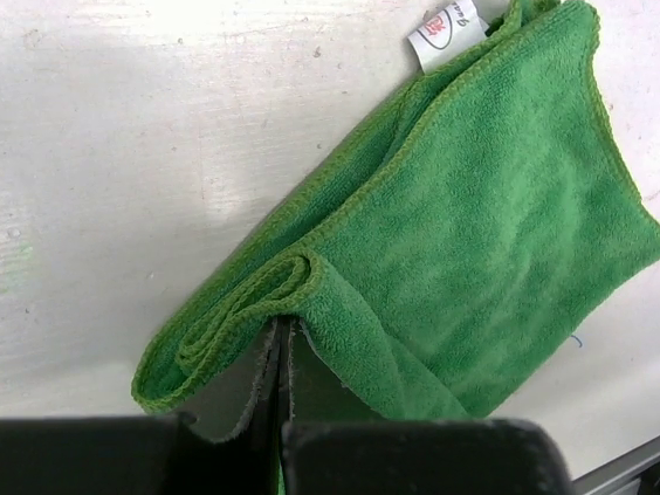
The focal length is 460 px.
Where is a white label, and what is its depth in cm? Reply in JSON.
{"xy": [456, 28], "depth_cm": 16.1}
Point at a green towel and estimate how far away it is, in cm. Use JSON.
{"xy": [474, 218], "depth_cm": 18.1}
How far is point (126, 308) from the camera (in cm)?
15.6
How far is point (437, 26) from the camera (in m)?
0.16
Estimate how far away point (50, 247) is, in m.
0.14
